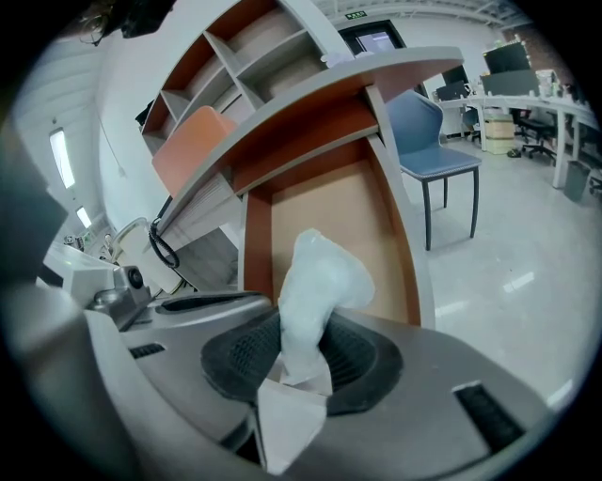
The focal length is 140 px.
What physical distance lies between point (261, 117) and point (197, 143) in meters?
0.133

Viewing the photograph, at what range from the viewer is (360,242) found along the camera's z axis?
16.3 centimetres

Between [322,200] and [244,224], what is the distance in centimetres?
11.7

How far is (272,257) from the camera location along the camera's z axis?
0.705 feet

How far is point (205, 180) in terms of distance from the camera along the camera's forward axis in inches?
7.23

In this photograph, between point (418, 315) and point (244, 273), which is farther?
point (244, 273)

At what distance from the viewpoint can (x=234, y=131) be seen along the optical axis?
0.346 feet

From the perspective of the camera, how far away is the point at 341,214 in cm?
18.4

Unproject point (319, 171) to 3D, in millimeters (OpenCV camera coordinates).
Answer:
(24, -98, 208)

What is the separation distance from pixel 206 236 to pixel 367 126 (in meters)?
0.856

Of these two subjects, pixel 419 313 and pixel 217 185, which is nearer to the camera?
pixel 419 313

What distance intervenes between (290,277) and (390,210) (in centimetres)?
12.2

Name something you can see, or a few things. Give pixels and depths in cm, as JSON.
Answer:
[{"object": "orange panel", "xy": [189, 146], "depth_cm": 15.1}, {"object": "open desk drawer", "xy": [324, 202], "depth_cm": 20.0}, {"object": "crumpled tissue", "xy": [319, 277], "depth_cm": 10.0}]

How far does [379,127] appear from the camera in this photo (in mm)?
114

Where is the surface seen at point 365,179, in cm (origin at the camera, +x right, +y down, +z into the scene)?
(8.5, -7.6, 18.0)

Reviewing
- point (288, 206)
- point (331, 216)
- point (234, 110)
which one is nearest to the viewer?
point (331, 216)

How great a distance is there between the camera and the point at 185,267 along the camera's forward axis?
22.16 inches

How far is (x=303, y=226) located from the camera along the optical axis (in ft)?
0.673
